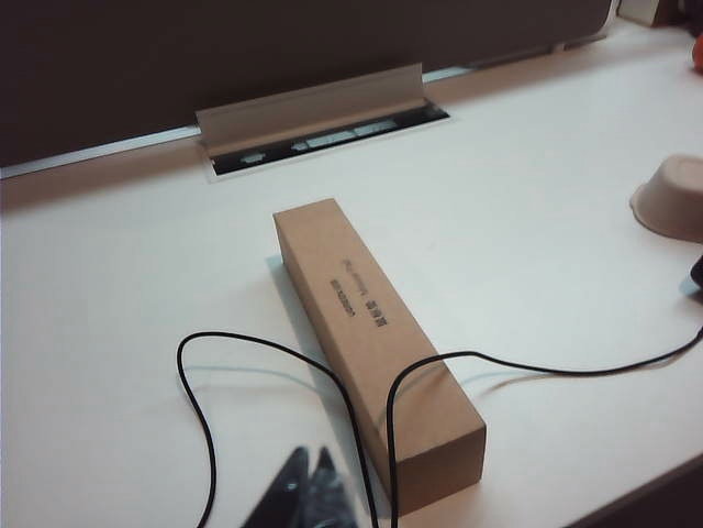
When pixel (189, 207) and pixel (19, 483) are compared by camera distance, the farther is pixel (189, 207).
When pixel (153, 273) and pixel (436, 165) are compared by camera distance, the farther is pixel (436, 165).
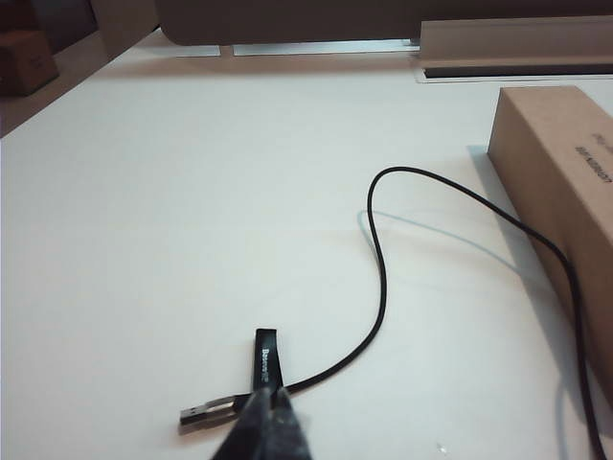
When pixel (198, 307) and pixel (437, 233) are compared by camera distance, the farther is pixel (437, 233).
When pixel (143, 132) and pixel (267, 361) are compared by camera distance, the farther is pixel (143, 132).
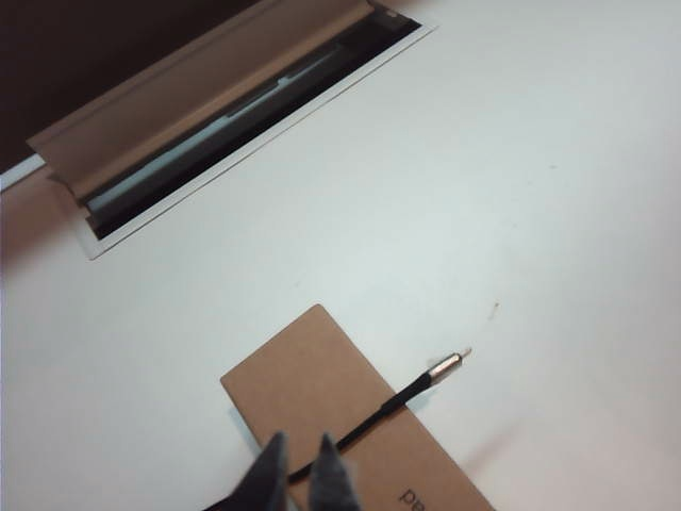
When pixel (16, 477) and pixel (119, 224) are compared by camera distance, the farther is pixel (119, 224).
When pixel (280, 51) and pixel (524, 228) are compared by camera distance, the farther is pixel (280, 51).
